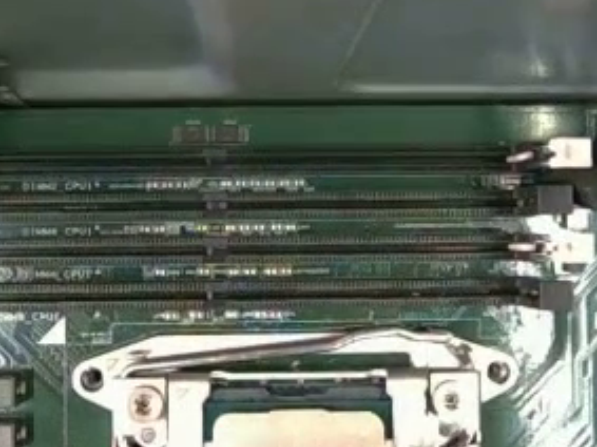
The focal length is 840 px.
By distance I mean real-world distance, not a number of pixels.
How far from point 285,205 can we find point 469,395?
0.197 feet

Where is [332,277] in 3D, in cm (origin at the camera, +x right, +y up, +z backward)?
(0.8, -1.2, -19.4)

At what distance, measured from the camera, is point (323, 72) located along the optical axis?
0.559 feet

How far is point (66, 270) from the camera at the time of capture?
0.628 ft

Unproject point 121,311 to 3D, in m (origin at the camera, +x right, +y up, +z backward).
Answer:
(-0.041, -0.020, -0.192)

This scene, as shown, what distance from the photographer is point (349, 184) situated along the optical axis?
0.194 metres

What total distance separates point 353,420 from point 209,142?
71 millimetres

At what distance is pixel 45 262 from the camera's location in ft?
0.626

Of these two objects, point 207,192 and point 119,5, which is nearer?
point 119,5

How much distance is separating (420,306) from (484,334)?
0.016 metres

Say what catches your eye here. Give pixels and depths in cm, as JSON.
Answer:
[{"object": "cpu cover", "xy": [292, 372], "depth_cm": 19.0}]

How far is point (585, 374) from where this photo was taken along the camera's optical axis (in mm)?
198

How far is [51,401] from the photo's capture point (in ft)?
0.627

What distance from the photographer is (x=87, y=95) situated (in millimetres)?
192

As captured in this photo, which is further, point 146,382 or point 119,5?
point 146,382

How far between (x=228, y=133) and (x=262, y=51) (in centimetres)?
4.2

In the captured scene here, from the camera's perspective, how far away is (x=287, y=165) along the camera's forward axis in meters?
0.194

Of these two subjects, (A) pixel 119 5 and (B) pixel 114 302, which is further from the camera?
(B) pixel 114 302
